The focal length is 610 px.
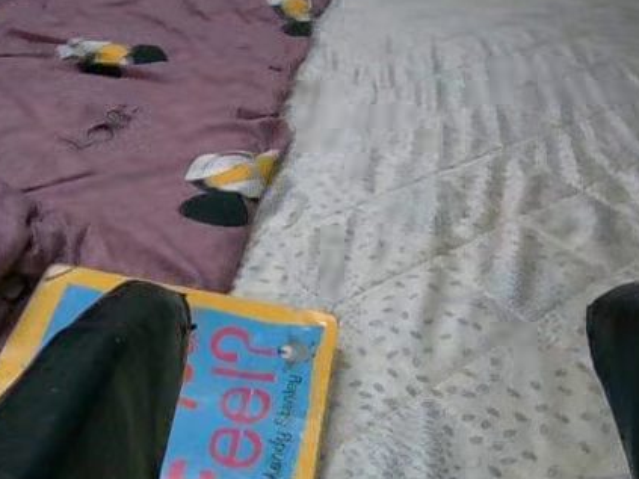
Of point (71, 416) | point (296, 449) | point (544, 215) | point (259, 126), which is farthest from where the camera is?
point (259, 126)

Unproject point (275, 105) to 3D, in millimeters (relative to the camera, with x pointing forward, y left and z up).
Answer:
(657, 45, 140)

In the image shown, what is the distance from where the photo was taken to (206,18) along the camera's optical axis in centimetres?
87.5

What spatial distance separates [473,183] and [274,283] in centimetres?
22.8

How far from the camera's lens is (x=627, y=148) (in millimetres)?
641

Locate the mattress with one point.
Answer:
(573, 200)

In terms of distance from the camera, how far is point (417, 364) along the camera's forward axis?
15.31 inches

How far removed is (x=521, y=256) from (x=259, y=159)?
244 mm

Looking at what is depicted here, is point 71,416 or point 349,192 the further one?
point 349,192

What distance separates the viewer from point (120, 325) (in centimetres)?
7.8

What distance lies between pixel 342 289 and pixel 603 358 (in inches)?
13.93

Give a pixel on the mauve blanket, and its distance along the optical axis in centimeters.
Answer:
(27, 138), 59.0 centimeters

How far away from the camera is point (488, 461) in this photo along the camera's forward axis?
333 mm

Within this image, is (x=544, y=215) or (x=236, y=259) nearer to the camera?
(x=236, y=259)

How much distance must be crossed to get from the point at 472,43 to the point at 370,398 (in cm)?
66.7

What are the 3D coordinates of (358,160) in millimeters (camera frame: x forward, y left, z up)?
(607, -39, 76)

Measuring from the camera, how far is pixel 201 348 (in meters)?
0.361

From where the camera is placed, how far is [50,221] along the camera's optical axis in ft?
1.337

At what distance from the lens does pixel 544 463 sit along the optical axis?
0.331 meters
